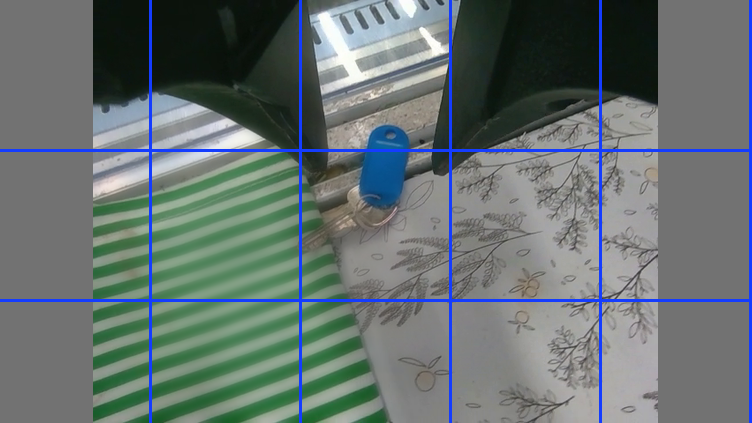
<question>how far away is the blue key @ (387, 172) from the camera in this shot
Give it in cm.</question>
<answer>17.4 centimeters.</answer>
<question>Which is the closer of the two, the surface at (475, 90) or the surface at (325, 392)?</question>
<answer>The surface at (475, 90).</answer>
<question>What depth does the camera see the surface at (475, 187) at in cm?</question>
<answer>17.9 centimeters.</answer>
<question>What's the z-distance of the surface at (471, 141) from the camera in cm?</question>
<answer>10.3 centimeters.</answer>
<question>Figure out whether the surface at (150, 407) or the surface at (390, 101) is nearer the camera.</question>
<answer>The surface at (150, 407).</answer>
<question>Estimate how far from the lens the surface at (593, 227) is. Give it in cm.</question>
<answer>16.9 centimeters.</answer>
